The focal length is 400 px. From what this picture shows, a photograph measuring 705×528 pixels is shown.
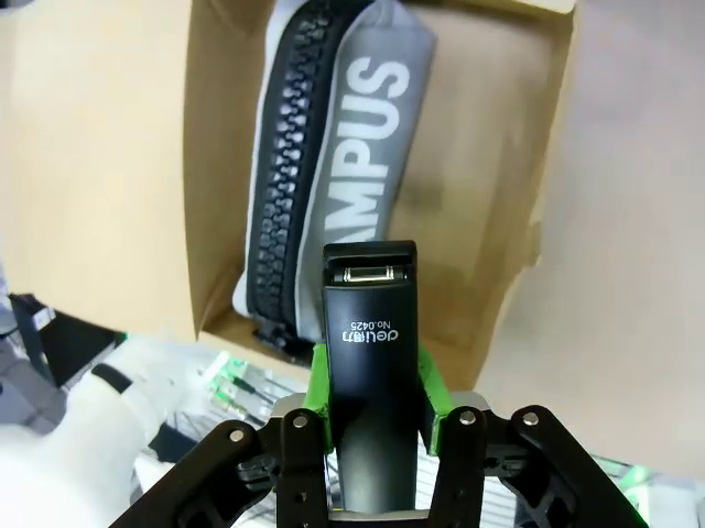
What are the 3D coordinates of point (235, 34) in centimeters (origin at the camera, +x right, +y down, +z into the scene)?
(-7.1, -14.5, 20.7)

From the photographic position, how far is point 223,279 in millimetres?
280

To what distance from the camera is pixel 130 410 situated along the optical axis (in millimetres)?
384

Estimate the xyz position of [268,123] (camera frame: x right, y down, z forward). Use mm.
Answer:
(-39, -70, 174)

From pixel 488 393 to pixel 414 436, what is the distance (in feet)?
0.710

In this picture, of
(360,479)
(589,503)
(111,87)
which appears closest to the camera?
(589,503)

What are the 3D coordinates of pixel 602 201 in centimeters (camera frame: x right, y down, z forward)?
(16.1, -4.6, 22.1)

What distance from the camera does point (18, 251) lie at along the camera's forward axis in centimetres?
25.1

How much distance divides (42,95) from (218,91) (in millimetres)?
131

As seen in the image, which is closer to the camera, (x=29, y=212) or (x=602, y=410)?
(x=29, y=212)

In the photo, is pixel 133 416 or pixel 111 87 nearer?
pixel 111 87

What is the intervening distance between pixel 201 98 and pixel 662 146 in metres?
0.283

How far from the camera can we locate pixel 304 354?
250 millimetres

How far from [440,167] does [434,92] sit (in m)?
0.048

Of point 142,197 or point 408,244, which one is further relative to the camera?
point 142,197

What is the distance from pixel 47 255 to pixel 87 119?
119 millimetres

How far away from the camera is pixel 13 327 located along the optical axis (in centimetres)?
182.8

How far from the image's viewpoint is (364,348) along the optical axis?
11.5 cm

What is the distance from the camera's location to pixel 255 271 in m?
0.208

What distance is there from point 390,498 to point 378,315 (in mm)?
69

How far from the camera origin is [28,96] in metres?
0.194

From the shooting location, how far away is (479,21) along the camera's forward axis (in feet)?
0.645

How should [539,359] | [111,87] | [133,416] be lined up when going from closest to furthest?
[111,87] < [539,359] < [133,416]
